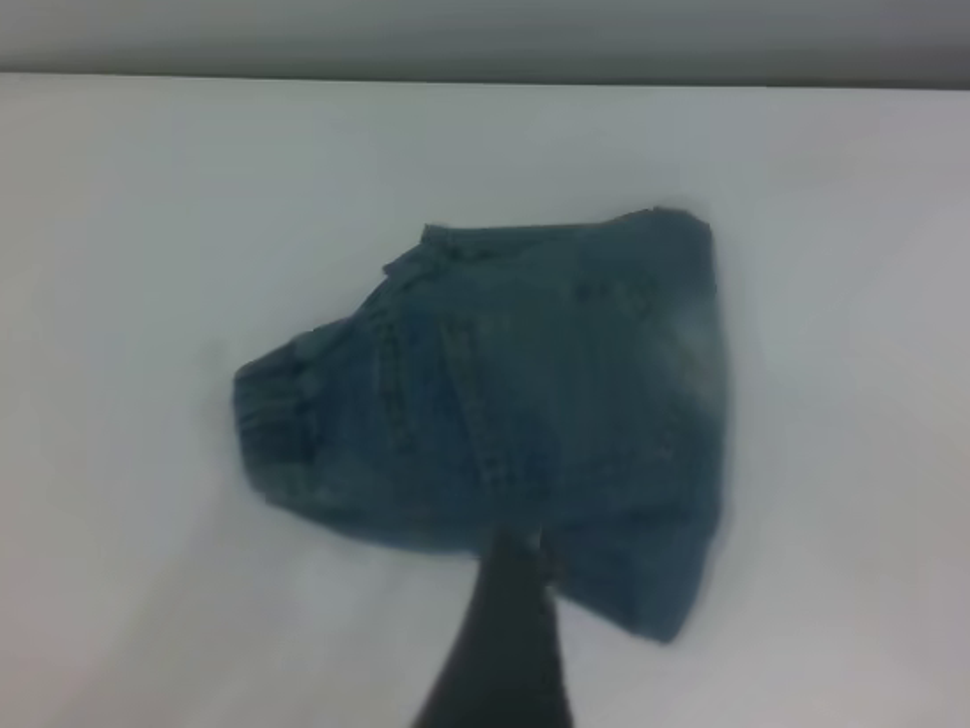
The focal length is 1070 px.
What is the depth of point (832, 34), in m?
0.738
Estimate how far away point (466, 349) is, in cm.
63.5
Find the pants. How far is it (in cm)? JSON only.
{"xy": [514, 392], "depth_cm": 61.9}
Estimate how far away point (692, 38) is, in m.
0.769
